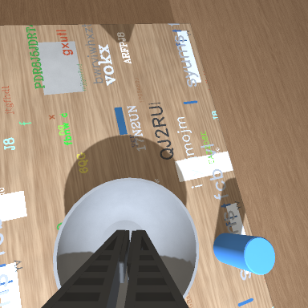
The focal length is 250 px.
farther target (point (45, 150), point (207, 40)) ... point (207, 40)
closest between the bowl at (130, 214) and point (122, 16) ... the bowl at (130, 214)
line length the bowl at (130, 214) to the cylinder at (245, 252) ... 0.133 m
